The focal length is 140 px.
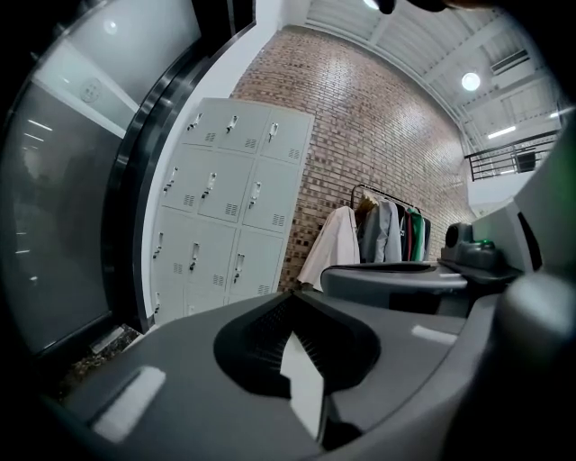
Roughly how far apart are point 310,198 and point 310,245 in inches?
17.49

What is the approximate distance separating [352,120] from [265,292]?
202.8 centimetres

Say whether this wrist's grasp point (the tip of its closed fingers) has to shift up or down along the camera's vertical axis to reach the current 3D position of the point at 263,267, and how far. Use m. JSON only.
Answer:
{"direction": "down", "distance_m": 0.184}

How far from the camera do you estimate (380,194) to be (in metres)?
1.165

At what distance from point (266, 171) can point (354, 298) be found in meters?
0.834

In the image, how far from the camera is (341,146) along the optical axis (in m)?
1.292

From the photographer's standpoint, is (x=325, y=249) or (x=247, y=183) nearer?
(x=247, y=183)

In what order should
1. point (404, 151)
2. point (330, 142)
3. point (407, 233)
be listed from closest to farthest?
point (407, 233) → point (330, 142) → point (404, 151)

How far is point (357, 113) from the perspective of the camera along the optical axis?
1323mm

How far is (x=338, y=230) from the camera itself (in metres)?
0.963

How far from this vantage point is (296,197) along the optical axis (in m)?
0.818

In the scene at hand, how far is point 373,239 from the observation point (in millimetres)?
1029

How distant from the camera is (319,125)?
1252 mm

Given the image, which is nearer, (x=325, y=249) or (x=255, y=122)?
(x=255, y=122)

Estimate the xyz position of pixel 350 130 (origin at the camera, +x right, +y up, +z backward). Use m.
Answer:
(0.727, 1.161, -1.307)

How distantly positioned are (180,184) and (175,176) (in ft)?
0.257

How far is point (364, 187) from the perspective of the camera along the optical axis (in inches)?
45.11

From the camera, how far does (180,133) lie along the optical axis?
0.683m

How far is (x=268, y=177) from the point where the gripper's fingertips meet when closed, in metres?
0.783

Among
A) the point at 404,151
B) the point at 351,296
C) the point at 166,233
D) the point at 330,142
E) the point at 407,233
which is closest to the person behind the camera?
the point at 351,296

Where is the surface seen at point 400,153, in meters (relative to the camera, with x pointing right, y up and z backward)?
(1.545, 1.045, -1.424)

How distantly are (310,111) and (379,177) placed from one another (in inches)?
43.27

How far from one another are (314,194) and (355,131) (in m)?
1.007

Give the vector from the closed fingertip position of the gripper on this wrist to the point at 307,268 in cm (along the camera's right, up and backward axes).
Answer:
(13.8, -25.8, -91.3)

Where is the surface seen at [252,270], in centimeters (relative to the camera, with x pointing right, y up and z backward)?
(-21.8, -25.3, -78.5)

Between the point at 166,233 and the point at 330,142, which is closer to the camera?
the point at 166,233

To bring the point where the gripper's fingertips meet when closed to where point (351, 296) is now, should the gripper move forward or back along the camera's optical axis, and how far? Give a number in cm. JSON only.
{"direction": "back", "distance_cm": 3.4}
